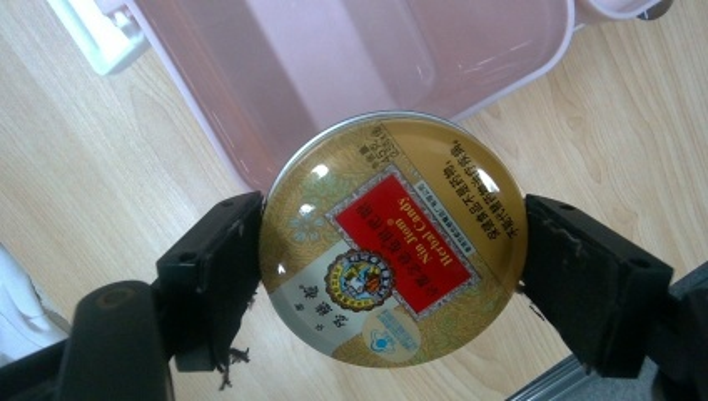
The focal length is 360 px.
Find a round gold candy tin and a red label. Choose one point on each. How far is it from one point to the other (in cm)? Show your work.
Round gold candy tin: pixel (391, 246), depth ≈ 8.7 cm
Red label: pixel (384, 221), depth ≈ 8.5 cm
Offset across the image ≈ 0.6 cm
Depth offset = 8.7 − 8.5 = 0.2 cm
Straight-line distance = √(offset across the image² + depth offset²) = √(0.6² + 0.2²) = 0.6 cm
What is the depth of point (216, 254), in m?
0.070
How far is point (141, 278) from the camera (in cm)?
25.8
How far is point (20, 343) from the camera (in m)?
0.290
